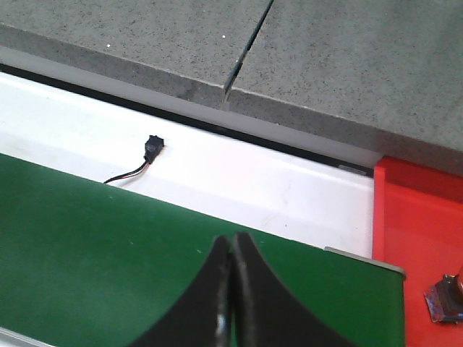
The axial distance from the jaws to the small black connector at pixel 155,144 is 37.0 cm.
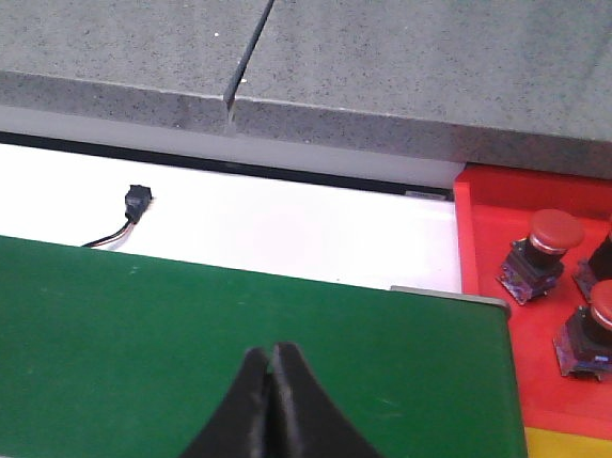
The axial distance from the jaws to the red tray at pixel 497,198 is 38.4 cm.
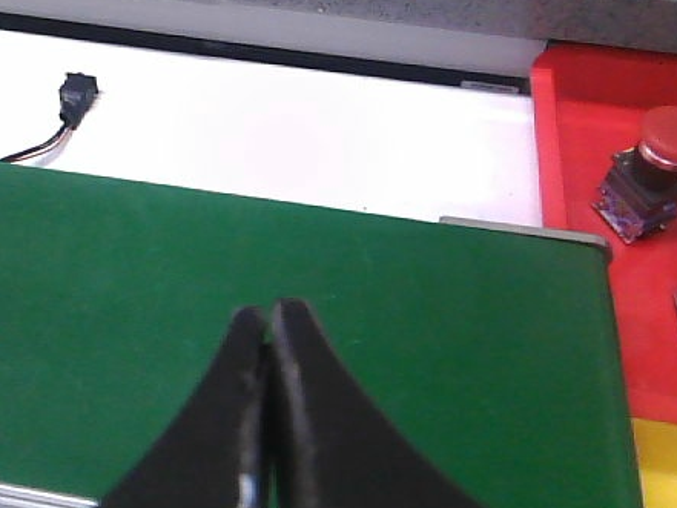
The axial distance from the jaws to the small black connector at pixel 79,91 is 38.2 cm.
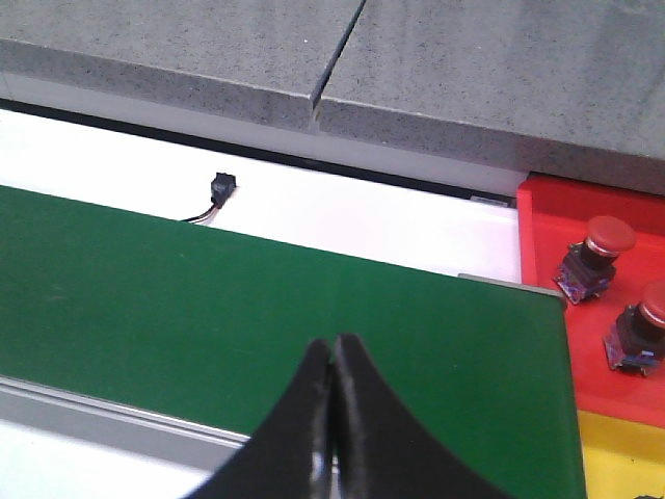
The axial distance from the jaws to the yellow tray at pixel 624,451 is 19.0 cm.
